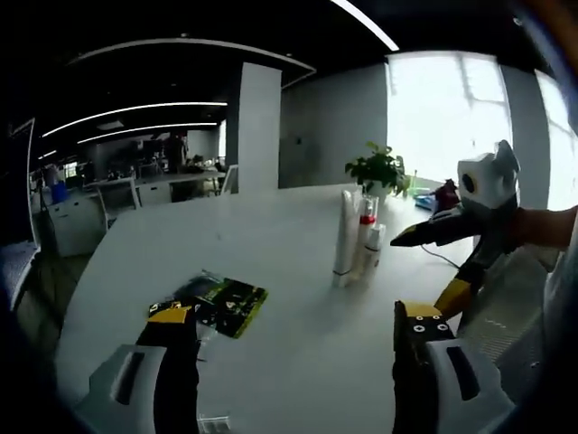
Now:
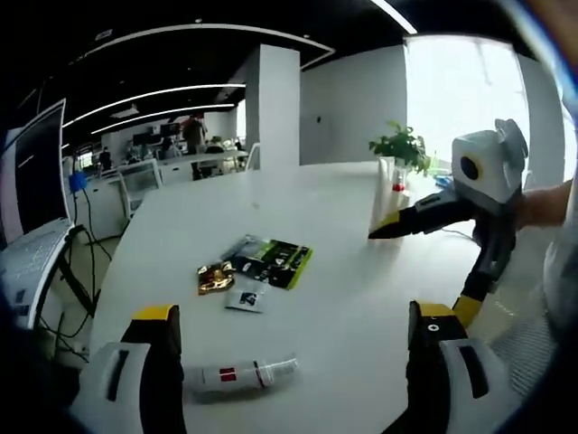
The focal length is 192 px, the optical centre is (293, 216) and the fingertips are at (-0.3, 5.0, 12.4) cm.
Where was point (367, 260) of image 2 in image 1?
[329, 303]
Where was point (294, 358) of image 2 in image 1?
[228, 416]
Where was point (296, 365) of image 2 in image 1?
[228, 425]
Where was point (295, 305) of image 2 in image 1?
[241, 355]
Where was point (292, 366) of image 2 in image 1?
[225, 424]
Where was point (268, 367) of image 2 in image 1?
[202, 420]
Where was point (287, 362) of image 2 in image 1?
[220, 418]
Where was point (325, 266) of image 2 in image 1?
[282, 309]
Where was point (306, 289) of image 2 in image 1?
[256, 337]
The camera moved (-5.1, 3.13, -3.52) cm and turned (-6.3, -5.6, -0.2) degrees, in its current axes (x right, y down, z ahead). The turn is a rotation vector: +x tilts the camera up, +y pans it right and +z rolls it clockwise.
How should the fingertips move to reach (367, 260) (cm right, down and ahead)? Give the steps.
In image 1: (329, 303)
Lens distortion: too large to triangulate
Depth by eye ≈ 34.1 cm
Right of the camera ≈ 14.0 cm
Down from the camera ≈ 8.4 cm
Offset = (right, down, depth) - fingertips = (14.0, 8.4, 34.1) - (-0.3, 5.0, 12.4) = (14.3, 3.4, 21.7) cm
Between the fingers? no
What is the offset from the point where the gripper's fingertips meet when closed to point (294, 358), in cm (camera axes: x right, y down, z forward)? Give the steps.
In image 1: (228, 416)
Lens distortion: too large to triangulate
Depth by eye ≈ 16.7 cm
Right of the camera ≈ 0.1 cm
Down from the camera ≈ 15.4 cm
Offset = (right, down, depth) - fingertips = (0.1, 15.4, 16.7) - (-0.3, 5.0, 12.4) = (0.4, 10.4, 4.3) cm
Between the fingers? no
